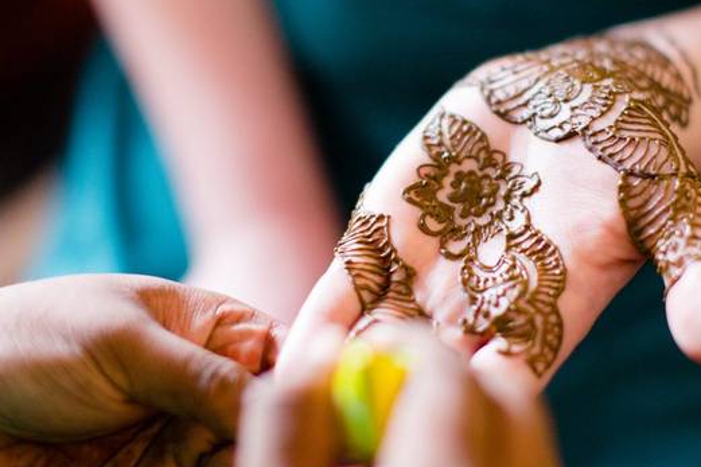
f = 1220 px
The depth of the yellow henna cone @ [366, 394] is 0.331 m.
